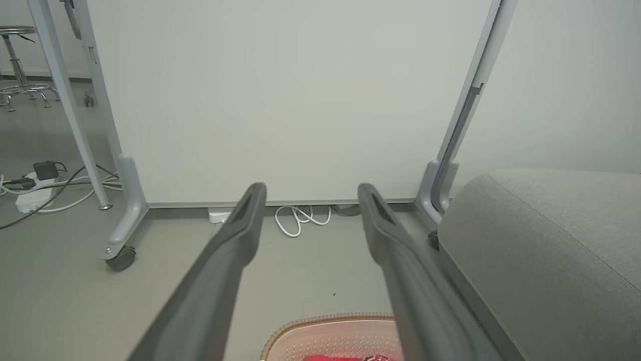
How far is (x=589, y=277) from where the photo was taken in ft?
1.109

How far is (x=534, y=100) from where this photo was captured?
30.91 inches

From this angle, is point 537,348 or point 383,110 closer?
point 537,348

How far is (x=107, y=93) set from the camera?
0.569 meters

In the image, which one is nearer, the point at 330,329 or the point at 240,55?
the point at 330,329

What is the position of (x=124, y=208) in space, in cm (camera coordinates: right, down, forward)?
(-66.8, 12.1, 81.4)

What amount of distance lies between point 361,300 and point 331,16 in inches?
27.65

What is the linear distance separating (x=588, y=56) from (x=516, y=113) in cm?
27.6

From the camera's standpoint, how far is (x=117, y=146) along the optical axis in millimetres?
636

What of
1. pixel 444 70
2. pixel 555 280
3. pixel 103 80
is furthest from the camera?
pixel 444 70

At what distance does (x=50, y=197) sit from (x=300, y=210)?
854 mm

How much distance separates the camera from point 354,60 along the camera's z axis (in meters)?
0.636

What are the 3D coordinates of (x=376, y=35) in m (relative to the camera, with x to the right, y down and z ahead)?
(0.142, -0.349, 0.615)

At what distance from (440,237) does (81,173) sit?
1330 millimetres

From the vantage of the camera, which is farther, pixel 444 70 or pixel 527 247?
pixel 444 70

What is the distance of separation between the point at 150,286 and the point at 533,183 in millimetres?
905

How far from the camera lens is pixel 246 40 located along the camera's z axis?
1.874 ft

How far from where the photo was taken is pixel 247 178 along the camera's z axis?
0.750m

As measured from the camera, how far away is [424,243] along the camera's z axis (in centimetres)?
81.0

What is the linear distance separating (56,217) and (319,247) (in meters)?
0.847

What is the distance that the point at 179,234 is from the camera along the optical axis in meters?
0.739

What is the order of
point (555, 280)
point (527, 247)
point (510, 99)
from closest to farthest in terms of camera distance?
point (555, 280), point (527, 247), point (510, 99)

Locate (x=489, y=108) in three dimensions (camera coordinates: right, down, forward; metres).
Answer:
(0.541, -0.209, 0.776)
